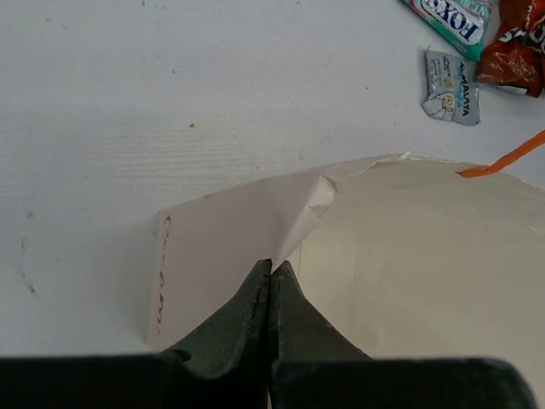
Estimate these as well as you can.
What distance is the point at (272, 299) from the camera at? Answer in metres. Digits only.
0.109
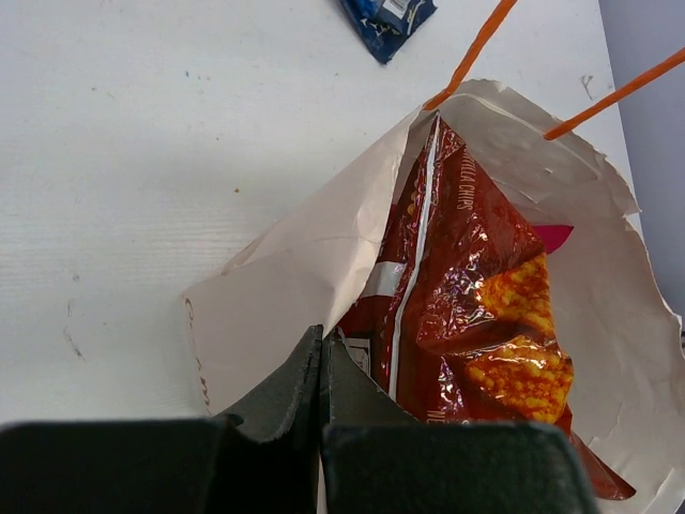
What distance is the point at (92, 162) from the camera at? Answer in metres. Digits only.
0.323
